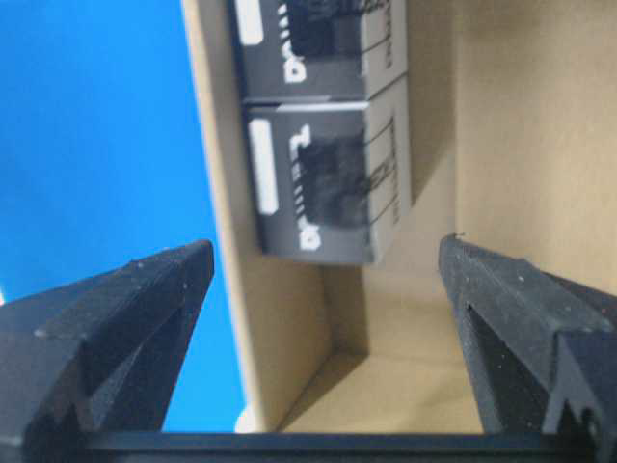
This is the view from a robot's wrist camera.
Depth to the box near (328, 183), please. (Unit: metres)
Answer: 0.223 meters
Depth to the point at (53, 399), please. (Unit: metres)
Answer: 0.077 meters
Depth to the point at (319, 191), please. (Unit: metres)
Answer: 0.225 meters
